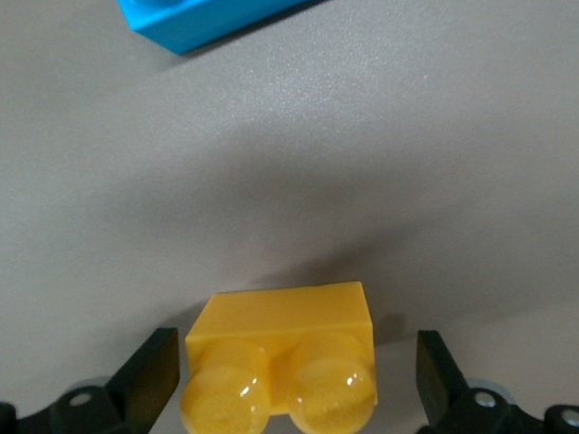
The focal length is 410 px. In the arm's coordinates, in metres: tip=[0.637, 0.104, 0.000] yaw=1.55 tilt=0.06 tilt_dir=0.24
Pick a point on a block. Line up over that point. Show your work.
Block: pixel (279, 360)
Going straight down, the gripper lands at: (299, 339)
Error right in the image ≈ -0.005 m
Error up in the image ≈ 0.008 m (measured parallel to the ground, though from here the point appears below the landing spot)
Image right, in the arm's axes = (cos(yaw), sin(yaw)) = (cos(1.55), sin(1.55)) = (0.021, 1.000)
Image up, in the arm's axes = (-sin(yaw), cos(yaw)) = (-1.000, 0.021)
Move = error right × image right + error up × image up = -0.005 × (0.021, 1.000) + 0.008 × (-1.000, 0.021) = (-0.008, -0.005) m
New position = tip + move = (0.637, 0.104) + (-0.008, -0.005) = (0.629, 0.099) m
Distance to move = √((-0.008)² + (-0.005)²) = 0.009 m
Lined up already (within 0.02 m)? 0.009 < 0.02, so yes
